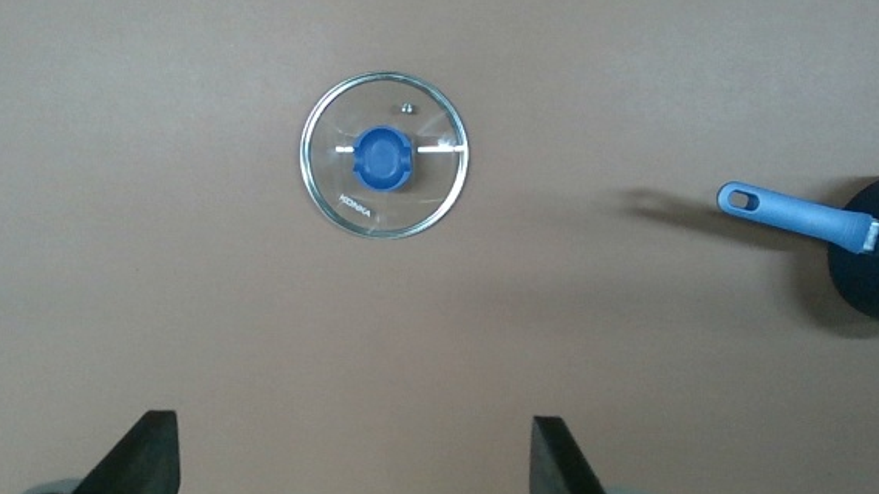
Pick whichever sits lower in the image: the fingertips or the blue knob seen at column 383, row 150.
the fingertips

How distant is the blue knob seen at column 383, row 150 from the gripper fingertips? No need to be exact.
42 cm

